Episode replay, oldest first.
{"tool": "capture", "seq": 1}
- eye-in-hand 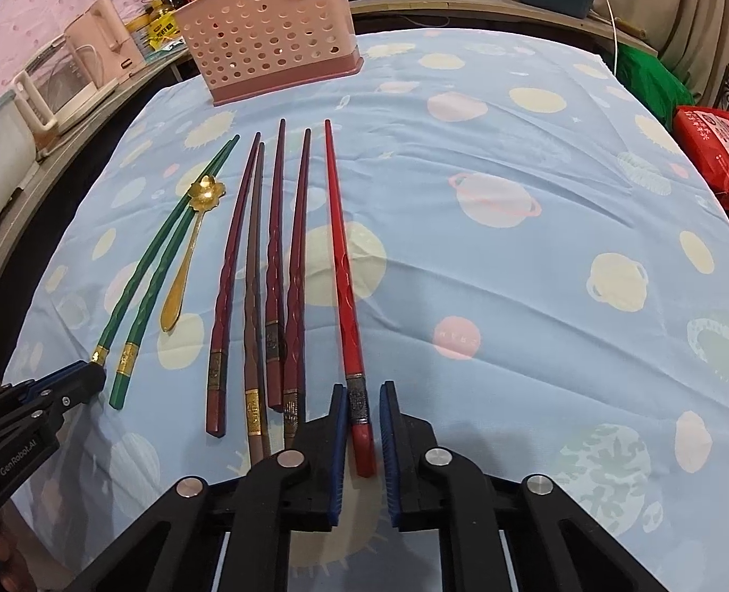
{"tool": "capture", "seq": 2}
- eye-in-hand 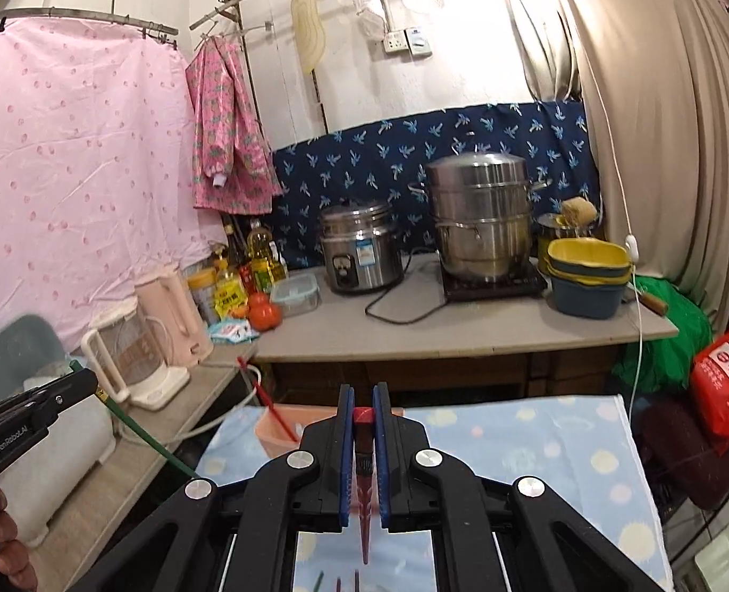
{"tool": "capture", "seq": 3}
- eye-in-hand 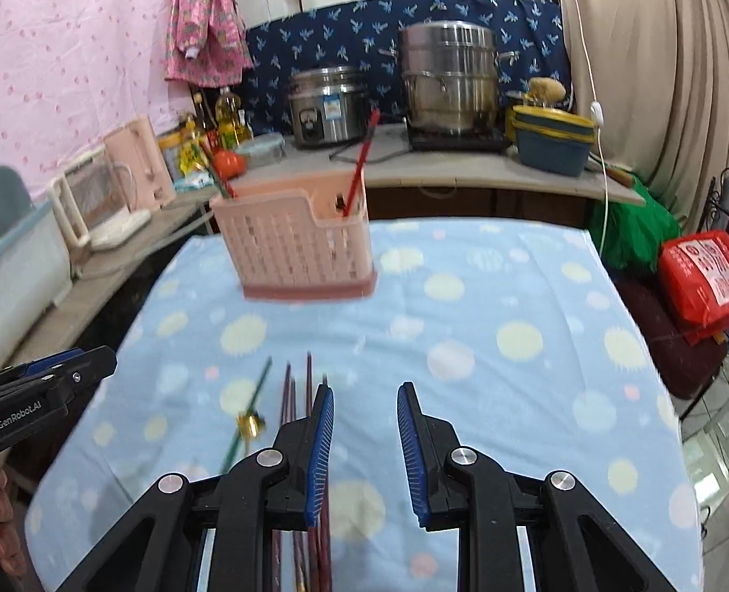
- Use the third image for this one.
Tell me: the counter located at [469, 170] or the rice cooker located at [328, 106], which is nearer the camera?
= counter
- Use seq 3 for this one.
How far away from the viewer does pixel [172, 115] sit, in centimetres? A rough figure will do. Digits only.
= 94
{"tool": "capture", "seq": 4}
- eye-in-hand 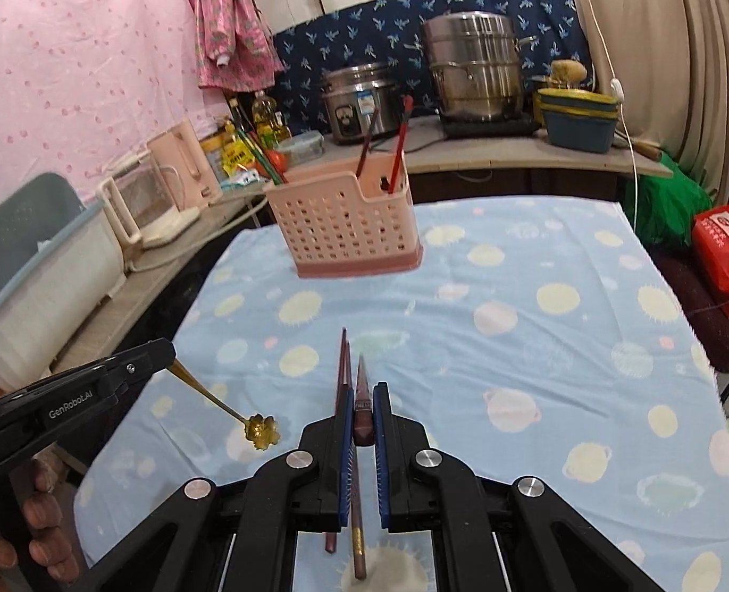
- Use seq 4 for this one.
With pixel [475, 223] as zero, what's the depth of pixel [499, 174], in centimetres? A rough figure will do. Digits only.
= 26
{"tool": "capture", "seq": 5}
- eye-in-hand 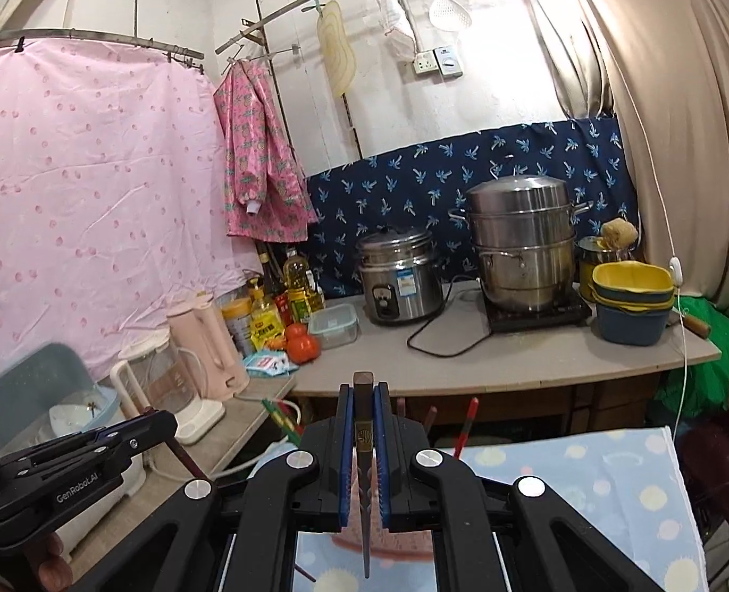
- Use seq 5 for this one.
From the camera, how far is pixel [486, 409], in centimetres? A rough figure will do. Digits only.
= 74
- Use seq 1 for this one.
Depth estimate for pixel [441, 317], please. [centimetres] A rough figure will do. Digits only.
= 14
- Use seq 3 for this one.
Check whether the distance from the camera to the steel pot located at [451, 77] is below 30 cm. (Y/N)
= N.
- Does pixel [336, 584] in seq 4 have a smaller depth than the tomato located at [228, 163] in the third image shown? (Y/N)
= Y.
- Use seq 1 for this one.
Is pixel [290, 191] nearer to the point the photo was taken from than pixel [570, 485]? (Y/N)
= N.
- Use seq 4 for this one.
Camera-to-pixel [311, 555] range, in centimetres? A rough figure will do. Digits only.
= 19
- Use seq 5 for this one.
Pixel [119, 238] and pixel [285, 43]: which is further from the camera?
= pixel [285, 43]
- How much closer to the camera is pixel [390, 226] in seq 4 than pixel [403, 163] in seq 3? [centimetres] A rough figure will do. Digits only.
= 35
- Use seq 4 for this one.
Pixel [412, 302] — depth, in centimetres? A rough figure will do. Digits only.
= 38
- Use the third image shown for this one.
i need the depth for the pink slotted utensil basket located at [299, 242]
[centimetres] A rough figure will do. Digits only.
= 37
